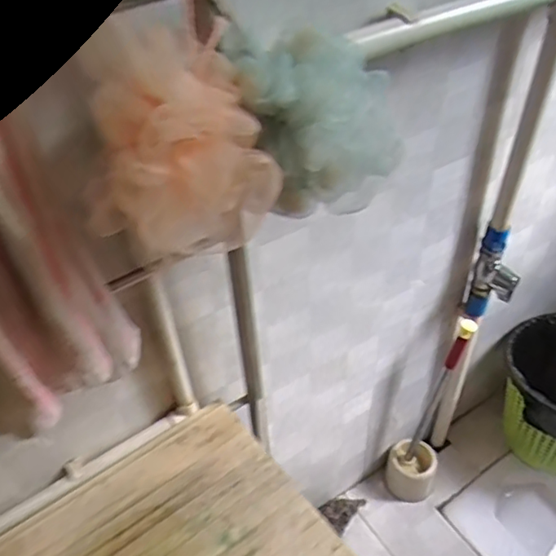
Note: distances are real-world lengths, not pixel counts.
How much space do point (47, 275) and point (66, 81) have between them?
15.8cm

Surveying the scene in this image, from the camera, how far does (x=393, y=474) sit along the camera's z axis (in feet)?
4.528

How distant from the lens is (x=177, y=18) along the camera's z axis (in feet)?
1.451

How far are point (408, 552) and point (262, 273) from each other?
0.860 meters

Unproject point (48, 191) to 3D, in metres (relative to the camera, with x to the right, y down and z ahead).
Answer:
(-0.191, -0.072, 0.480)

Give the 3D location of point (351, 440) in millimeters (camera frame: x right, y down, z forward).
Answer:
(162, 357, 1268)

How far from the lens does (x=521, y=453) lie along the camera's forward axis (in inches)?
56.56

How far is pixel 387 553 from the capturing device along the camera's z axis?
1269 millimetres

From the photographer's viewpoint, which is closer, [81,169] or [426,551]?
[81,169]

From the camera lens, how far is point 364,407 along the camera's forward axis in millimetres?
1191

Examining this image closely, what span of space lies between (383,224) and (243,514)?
0.450 metres

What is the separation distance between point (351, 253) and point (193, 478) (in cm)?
38.6

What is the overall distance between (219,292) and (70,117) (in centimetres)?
29.8

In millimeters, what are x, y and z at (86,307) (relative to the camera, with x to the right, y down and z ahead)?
(-182, 28, 549)

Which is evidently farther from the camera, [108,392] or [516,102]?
[516,102]

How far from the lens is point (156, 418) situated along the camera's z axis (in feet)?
2.644

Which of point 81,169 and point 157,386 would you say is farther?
point 157,386

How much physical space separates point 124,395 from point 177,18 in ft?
1.558

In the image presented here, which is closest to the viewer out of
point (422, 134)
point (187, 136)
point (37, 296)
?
point (187, 136)

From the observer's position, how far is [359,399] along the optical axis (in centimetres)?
116.3

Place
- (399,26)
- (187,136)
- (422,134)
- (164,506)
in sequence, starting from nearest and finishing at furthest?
1. (187,136)
2. (399,26)
3. (164,506)
4. (422,134)

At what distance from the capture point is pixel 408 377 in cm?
125.8

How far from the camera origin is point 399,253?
955 millimetres
